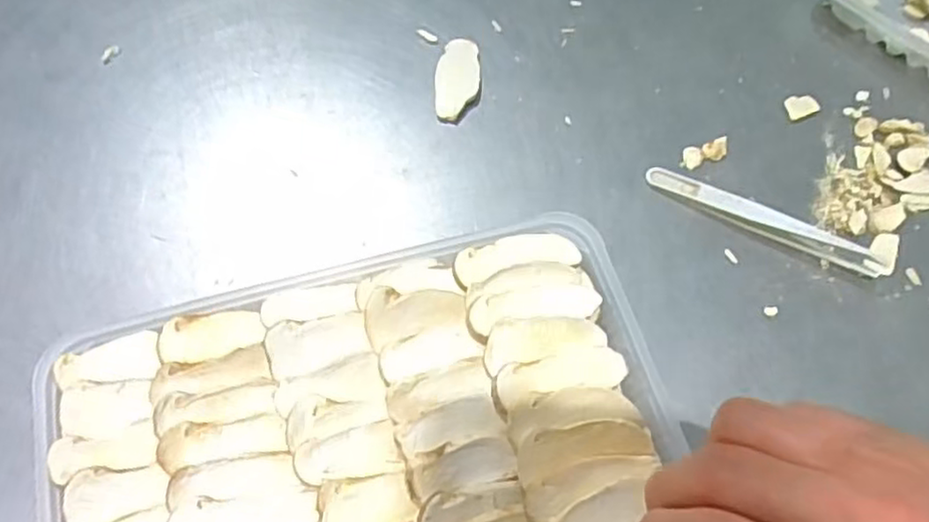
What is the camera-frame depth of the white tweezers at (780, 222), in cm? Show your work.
Edge pixels: (644, 173), (890, 271)
Physical size across the line of sight ≈ 12.6 cm
Apparent size = sqrt((890 - 644)^2 + (271 - 173)^2) = 265 px
Focal length ≈ 710 px
Distance from the camera = focal length * physical size / apparent size = 710 * 12.6 / 265 = 33.8 cm
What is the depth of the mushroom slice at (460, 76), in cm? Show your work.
Edge pixels: (455, 38), (455, 122)
Physical size across the line of sight ≈ 4.4 cm
Apparent size = 122 - 38 = 84 px
Distance from the camera = focal length * physical size / apparent size = 710 * 4.4 / 84 = 37.2 cm
